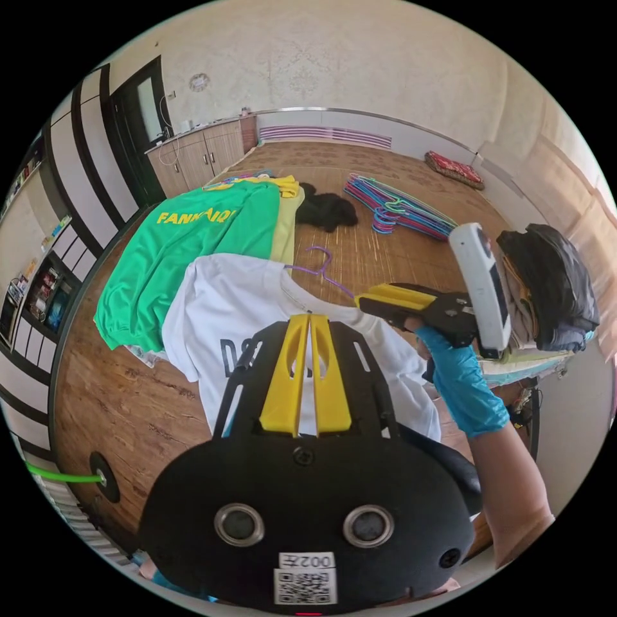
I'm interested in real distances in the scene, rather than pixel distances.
Query: What's the as-the-crow-flies distance from the spot at (253, 389) to the spot at (427, 420)? Round it.
Result: About 35 centimetres
Query: Now determine: the spot at (180, 282) or the spot at (253, 389), which is farther from the camera?
Result: The spot at (180, 282)
Query: The spot at (264, 376) to the spot at (180, 282), how far? Round it.
Result: About 47 centimetres
